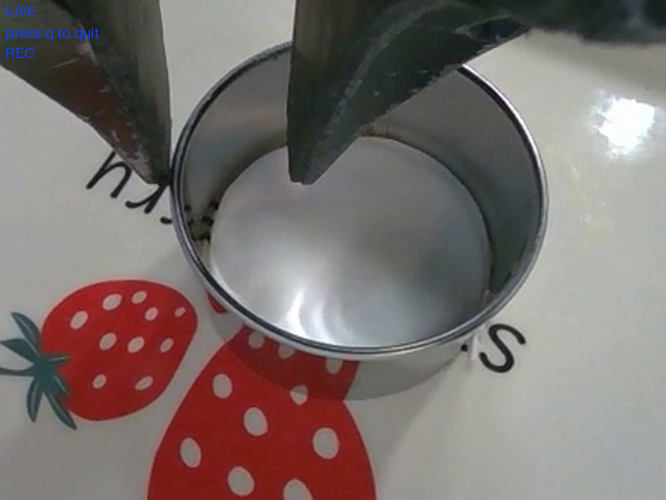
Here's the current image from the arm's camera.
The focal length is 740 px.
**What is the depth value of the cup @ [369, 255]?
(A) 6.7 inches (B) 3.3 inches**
A

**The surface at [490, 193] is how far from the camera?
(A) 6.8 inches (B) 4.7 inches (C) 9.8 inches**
A

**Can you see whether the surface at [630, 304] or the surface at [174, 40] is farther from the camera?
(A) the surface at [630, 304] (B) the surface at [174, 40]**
B

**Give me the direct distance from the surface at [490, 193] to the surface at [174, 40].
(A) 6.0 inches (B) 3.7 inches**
B

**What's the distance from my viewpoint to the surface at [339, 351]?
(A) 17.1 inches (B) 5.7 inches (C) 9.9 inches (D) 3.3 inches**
B

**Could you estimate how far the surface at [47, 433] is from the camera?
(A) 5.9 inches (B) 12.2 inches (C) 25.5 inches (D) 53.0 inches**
A

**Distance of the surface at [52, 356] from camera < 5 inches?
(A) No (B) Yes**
A

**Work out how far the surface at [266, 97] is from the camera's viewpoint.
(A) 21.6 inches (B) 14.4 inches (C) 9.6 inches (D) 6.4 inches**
D

